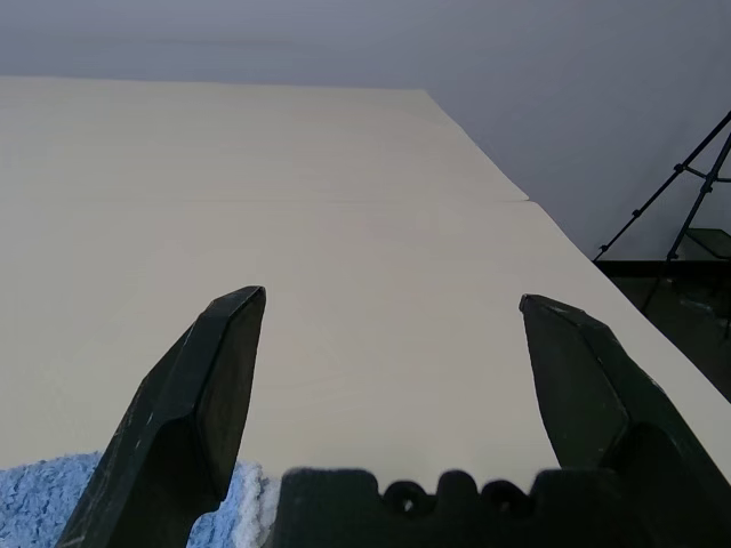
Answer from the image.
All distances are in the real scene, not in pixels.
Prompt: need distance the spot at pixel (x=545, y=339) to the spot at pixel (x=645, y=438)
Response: 36 mm.

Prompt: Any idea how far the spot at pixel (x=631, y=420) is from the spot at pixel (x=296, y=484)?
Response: 56 mm.

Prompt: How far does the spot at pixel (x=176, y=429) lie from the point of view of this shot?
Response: 71 mm.

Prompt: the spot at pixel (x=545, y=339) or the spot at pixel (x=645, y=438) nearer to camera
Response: The spot at pixel (x=645, y=438).

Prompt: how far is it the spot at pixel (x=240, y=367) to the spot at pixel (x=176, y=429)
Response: 27 mm.

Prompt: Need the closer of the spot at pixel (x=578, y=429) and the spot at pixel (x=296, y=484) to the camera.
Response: The spot at pixel (x=296, y=484).

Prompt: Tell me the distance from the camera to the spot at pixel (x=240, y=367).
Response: 98 mm.

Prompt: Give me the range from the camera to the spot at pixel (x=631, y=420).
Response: 75 mm.

